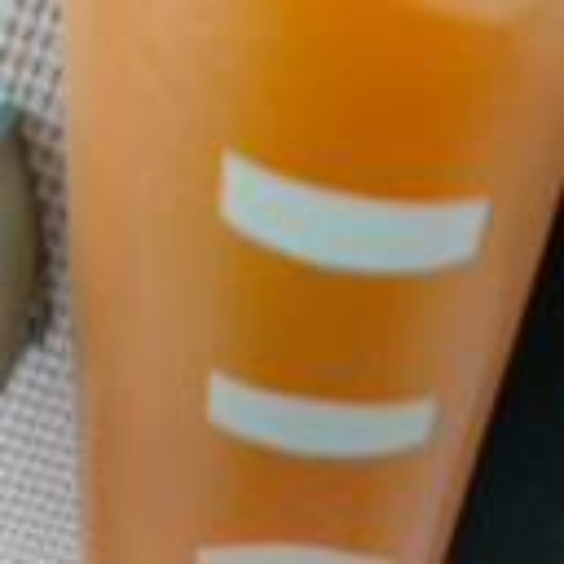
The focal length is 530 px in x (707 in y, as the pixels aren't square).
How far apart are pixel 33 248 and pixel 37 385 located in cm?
2.0

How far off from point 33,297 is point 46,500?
0.037 metres

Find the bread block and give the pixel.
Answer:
[297, 288]

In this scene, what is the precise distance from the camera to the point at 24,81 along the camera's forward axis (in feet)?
0.299

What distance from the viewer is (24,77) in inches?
3.58

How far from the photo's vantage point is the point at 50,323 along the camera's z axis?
9.9 centimetres

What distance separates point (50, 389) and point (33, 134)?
3.6 centimetres

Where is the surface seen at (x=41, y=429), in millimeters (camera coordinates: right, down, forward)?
(-47, 21, 107)

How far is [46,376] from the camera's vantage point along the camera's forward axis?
10.2cm

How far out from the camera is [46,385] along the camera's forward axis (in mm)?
103

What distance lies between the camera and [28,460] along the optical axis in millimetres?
111

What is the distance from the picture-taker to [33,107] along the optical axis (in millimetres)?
92

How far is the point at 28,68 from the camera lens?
0.090 m

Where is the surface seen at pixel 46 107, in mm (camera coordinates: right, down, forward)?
(-40, -23, 92)
